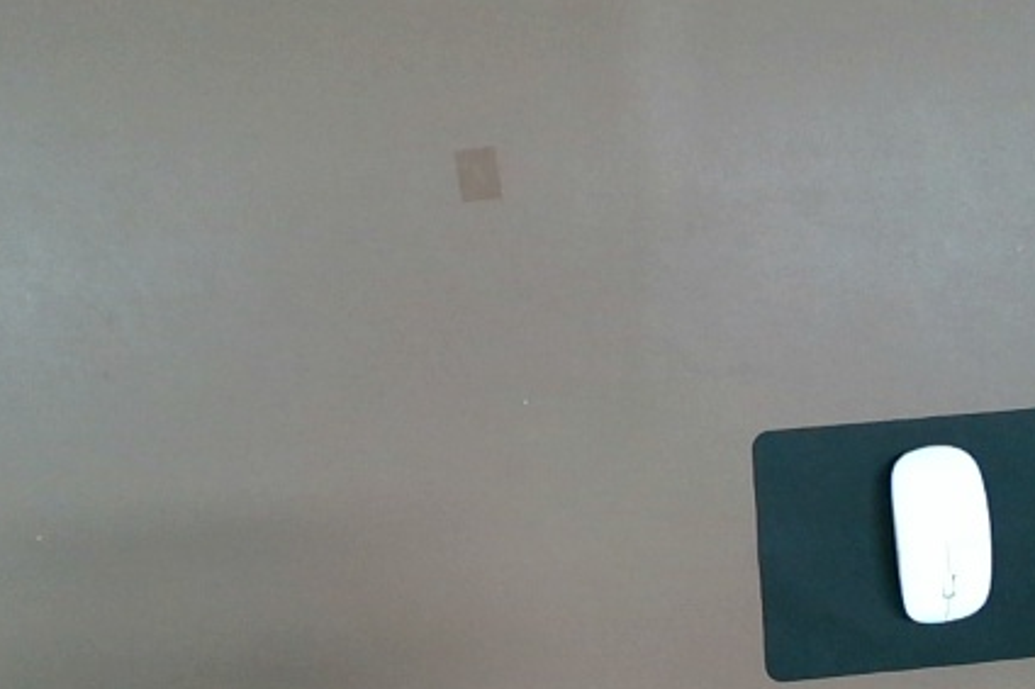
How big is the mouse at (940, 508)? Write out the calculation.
True size ≈ 11.4 cm
Edge pixels: (934, 445), (951, 622)
Size in pixels = √((951 − 934)² + (622 − 445)²) = 178 px
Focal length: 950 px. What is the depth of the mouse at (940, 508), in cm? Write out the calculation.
Depth = focal length × true size / size in pixels = 950 × 11.4 / 178 = 60.8 cm
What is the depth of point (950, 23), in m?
0.551
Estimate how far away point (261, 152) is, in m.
0.546
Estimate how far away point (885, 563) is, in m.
0.602
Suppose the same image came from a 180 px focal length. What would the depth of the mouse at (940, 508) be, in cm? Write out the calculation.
Depth = focal length × true size / size in pixels = 180 × 11.4 / 178 = 11.5 cm
